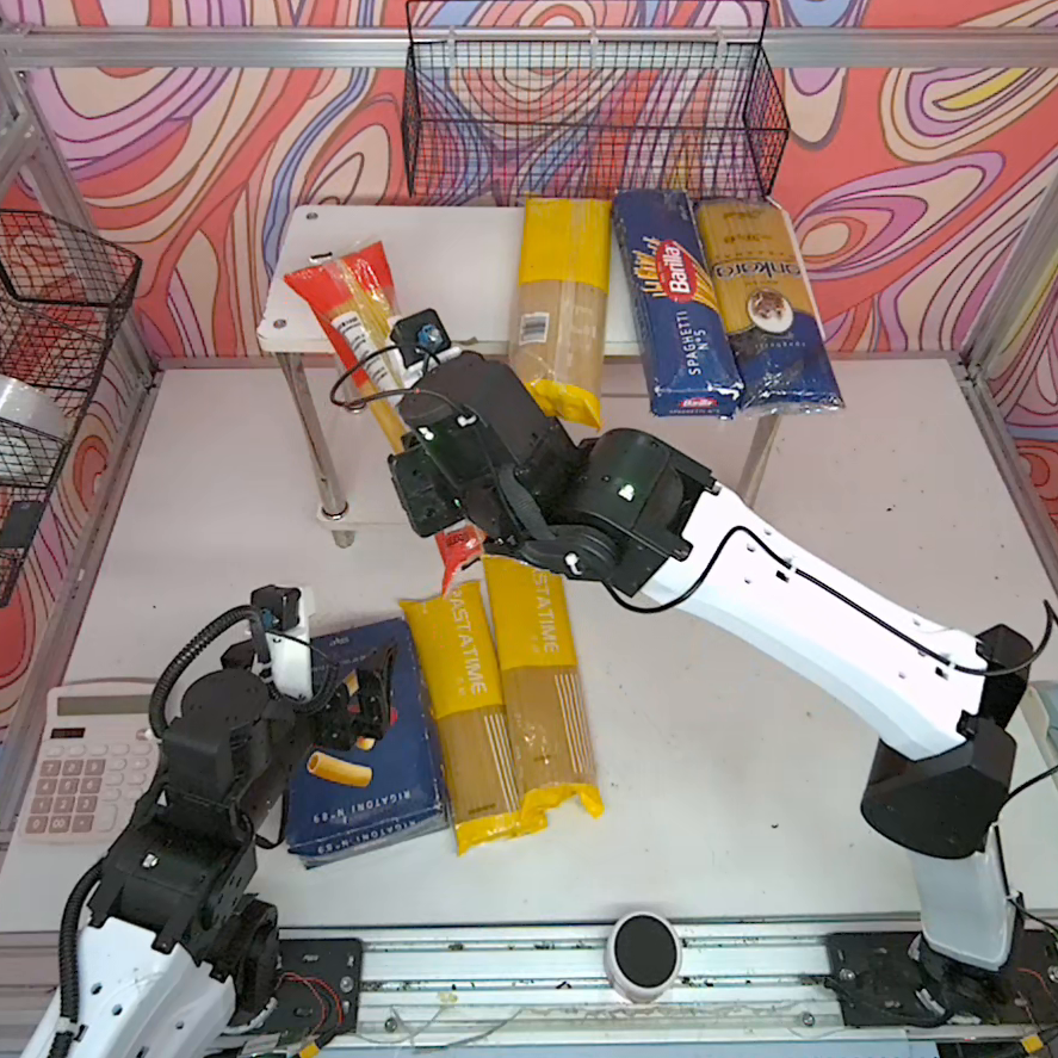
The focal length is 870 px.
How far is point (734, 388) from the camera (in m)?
0.68
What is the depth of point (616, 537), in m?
0.47
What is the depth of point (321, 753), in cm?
81.4
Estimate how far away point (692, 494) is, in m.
0.48
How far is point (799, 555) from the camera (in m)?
0.48
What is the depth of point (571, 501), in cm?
48.3
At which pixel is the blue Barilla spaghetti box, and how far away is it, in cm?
(693, 370), 69.1 cm
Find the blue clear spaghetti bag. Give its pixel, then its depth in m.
(784, 365), 0.706 m
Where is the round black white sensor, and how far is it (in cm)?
(644, 948), 72.4 cm
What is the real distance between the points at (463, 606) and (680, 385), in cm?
40.0
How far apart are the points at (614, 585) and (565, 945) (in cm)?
46.4
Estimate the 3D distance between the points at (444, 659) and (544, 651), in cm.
10.7
